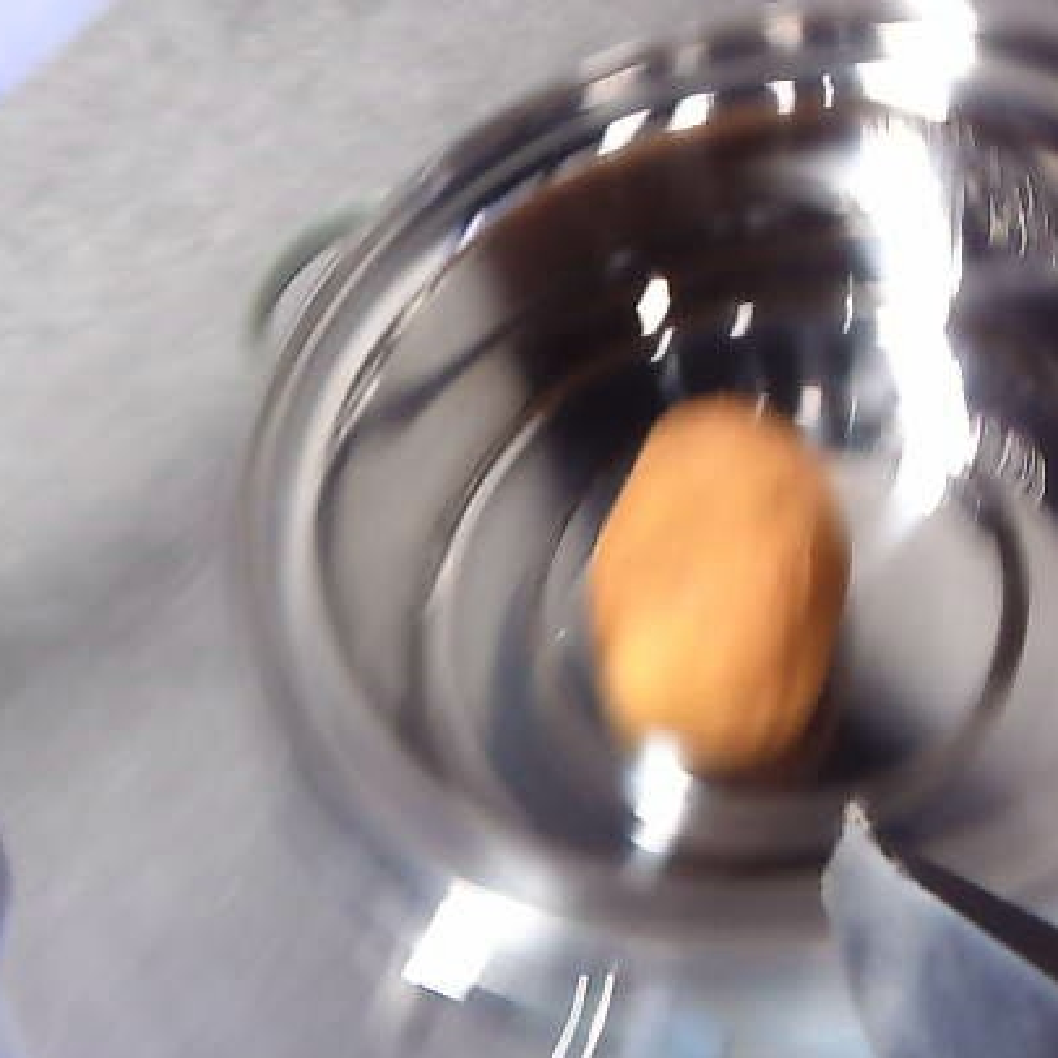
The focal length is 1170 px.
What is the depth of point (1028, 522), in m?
0.313
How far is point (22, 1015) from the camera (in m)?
0.407
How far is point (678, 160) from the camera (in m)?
0.312
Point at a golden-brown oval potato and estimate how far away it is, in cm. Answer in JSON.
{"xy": [720, 582], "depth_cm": 27.4}
